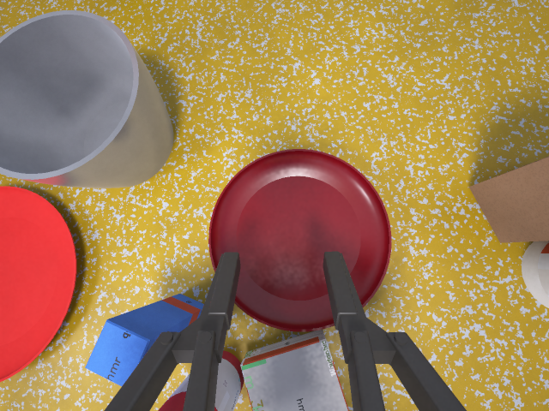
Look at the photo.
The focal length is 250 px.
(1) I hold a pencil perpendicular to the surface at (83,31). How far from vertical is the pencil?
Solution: 84°.
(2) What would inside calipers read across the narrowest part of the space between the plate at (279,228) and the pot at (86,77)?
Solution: 6.7 centimetres.
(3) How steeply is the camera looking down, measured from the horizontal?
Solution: 79°.
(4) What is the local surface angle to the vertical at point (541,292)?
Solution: 1°.
